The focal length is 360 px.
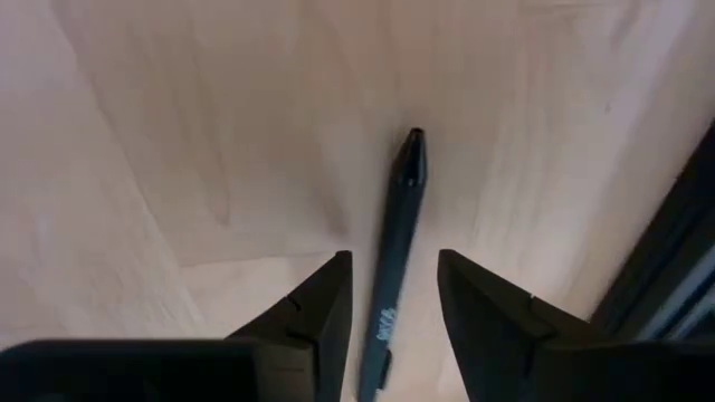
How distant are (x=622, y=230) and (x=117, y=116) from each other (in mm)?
158

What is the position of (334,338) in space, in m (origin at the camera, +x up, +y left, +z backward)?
(-0.027, 0.005, -0.072)

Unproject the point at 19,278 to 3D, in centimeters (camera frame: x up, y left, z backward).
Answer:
(-2.3, 10.5, -11.1)

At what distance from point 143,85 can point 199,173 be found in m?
0.025

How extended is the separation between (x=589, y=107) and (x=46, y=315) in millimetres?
182

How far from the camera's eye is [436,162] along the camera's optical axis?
3.90 inches

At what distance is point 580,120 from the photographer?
0.313 feet

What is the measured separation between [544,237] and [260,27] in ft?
0.361

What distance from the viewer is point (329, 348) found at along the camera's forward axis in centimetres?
6.7

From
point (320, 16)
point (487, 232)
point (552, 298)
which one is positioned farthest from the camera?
point (552, 298)

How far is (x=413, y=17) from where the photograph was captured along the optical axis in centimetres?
7.5

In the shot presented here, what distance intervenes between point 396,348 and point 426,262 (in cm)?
5.9

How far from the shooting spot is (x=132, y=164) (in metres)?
0.090

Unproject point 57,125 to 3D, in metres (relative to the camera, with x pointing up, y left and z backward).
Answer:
(0.018, 0.069, -0.081)

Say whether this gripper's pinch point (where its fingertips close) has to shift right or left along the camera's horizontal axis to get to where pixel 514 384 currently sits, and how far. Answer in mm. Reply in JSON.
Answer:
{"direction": "right", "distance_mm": 17}

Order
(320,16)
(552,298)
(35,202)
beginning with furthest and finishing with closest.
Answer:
1. (552,298)
2. (35,202)
3. (320,16)

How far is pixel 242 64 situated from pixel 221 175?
31 millimetres

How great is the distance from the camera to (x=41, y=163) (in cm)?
8.7

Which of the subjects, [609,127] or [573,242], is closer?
[609,127]

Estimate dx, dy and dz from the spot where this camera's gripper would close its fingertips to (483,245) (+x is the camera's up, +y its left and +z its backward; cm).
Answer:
(0.4, -3.2, -1.5)

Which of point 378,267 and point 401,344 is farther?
point 401,344

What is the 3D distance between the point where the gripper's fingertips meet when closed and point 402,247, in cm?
0.6

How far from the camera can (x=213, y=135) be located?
3.43 inches

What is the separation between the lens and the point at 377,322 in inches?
5.30

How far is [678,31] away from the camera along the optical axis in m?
0.083

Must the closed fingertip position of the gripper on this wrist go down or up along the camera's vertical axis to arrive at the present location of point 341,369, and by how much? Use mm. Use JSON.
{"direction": "down", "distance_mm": 20}

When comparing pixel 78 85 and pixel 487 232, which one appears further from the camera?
pixel 487 232
